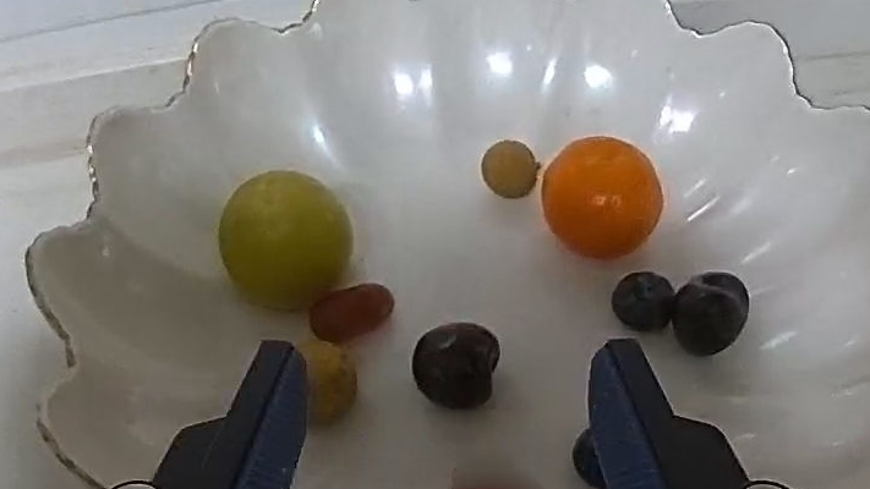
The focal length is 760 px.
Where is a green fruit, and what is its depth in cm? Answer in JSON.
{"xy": [284, 227], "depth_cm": 24.4}
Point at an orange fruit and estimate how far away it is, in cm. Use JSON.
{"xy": [603, 188], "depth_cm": 26.2}
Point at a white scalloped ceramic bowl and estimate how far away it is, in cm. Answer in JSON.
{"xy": [386, 94], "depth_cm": 31.7}
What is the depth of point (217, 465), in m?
0.088
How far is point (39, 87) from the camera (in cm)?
32.4
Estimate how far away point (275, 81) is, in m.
0.301
